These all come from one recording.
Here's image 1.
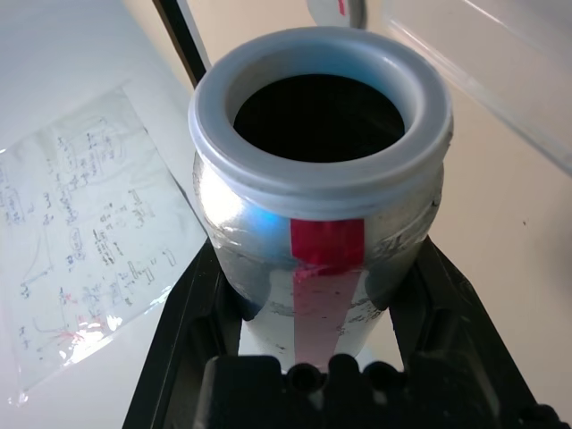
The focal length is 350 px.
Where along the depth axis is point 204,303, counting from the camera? approximately 0.08m
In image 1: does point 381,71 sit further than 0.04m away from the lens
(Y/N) Y
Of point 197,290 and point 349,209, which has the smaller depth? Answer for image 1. point 349,209
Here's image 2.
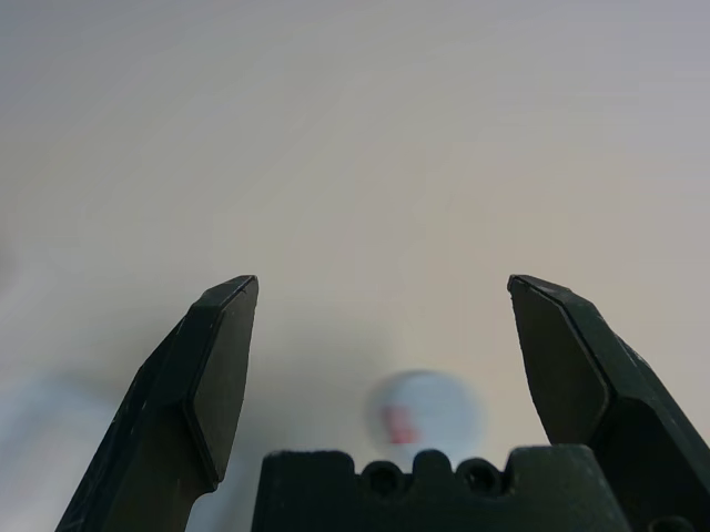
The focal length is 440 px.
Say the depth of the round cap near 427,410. approximately 0.21m
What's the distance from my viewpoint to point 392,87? approximately 0.40m
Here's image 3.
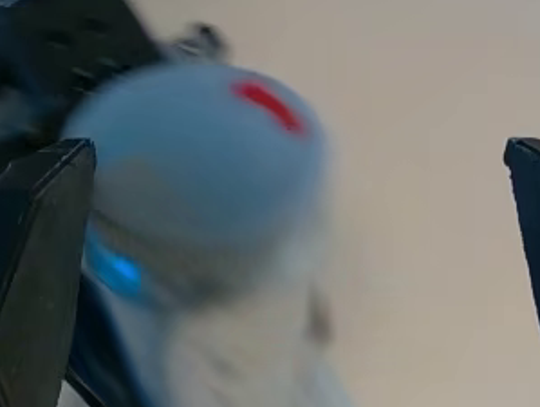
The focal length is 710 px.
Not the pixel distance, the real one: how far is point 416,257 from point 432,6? approximately 0.20m
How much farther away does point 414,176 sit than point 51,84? approximately 0.21m
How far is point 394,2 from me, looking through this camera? approximately 0.47m
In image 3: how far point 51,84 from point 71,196 approximately 0.06m
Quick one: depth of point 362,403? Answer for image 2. approximately 0.22m
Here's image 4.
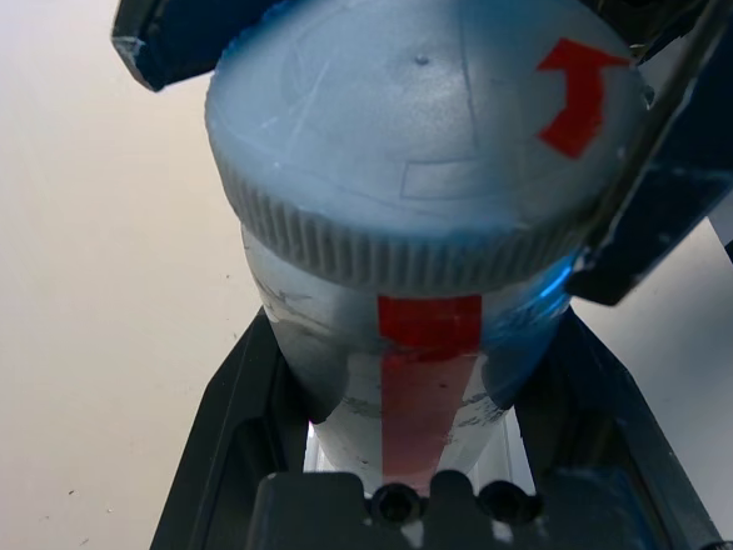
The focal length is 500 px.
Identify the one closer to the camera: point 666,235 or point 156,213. point 666,235
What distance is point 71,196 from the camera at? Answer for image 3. approximately 0.11m
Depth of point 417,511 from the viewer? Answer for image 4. approximately 0.06m
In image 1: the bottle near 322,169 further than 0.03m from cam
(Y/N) Y
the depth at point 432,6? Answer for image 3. approximately 0.47m
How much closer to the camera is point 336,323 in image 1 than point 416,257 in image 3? 0.26m
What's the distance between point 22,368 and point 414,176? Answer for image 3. approximately 0.31m
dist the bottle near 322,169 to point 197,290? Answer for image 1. approximately 0.05m
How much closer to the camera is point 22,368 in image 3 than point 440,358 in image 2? 0.14m
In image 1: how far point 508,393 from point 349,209 approximately 0.04m
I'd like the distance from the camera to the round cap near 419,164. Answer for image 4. approximately 0.06m
